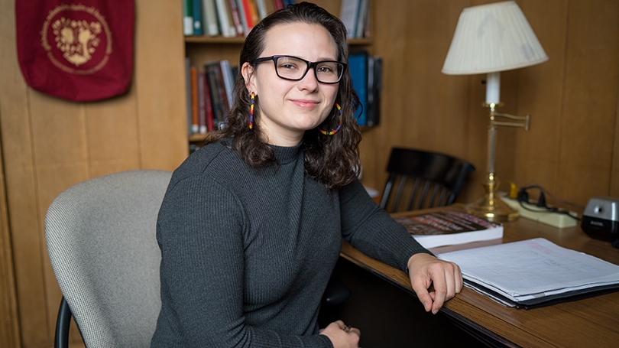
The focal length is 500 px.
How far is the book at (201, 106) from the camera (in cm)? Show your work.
Edge pixels: (200, 72), (203, 133)
Actual size ~ 29.0 cm
Size in the image = sqrt((203 - 200)**2 + (133 - 72)**2) = 61 px
Depth = focal length * actual size / size in the image = 500 * 29.0 / 61 = 237.7 cm
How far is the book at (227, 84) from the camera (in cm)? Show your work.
Edge pixels: (220, 60), (231, 108)
Actual size ~ 22.9 cm
Size in the image = sqrt((231 - 220)**2 + (108 - 60)**2) = 49 px
Depth = focal length * actual size / size in the image = 500 * 22.9 / 49 = 233.7 cm
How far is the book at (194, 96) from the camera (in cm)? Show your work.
Edge pixels: (193, 66), (195, 133)
Actual size ~ 31.1 cm
Size in the image = sqrt((195 - 193)**2 + (133 - 66)**2) = 67 px
Depth = focal length * actual size / size in the image = 500 * 31.1 / 67 = 232.1 cm
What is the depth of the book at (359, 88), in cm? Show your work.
Edge pixels: (359, 51), (359, 125)
Actual size ~ 39.0 cm
Size in the image = 125 - 51 = 74 px
Depth = focal length * actual size / size in the image = 500 * 39.0 / 74 = 263.5 cm
